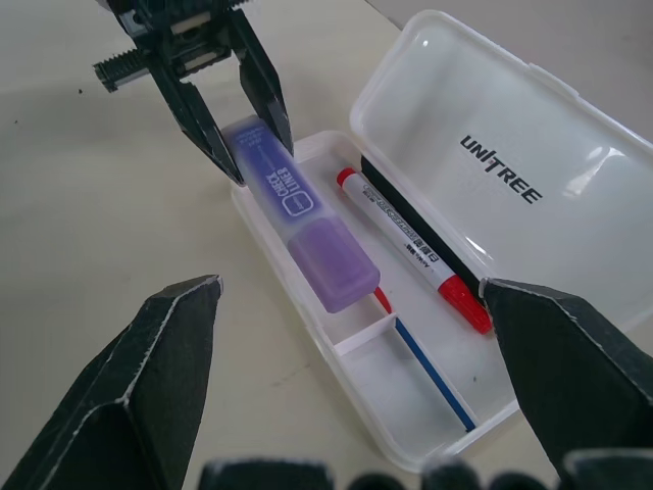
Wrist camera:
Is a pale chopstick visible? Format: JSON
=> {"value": false}
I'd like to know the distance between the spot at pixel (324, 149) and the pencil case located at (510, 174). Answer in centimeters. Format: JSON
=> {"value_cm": 12.4}
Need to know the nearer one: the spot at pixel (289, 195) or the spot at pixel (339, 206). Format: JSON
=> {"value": "spot at pixel (289, 195)"}
